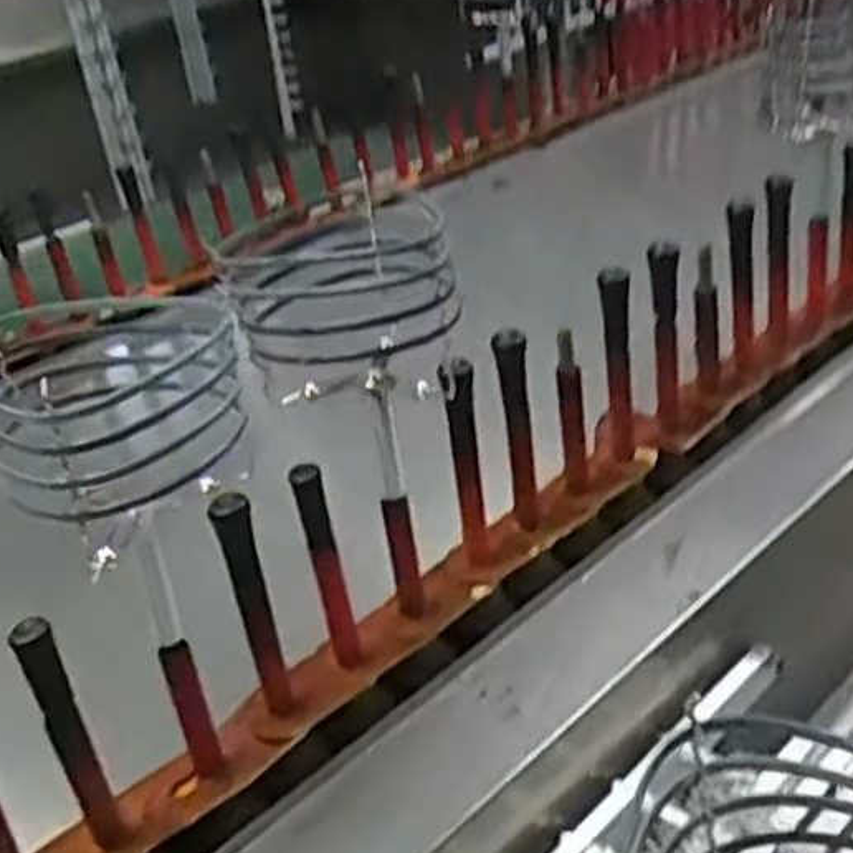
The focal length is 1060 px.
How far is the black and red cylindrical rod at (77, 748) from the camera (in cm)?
51.1
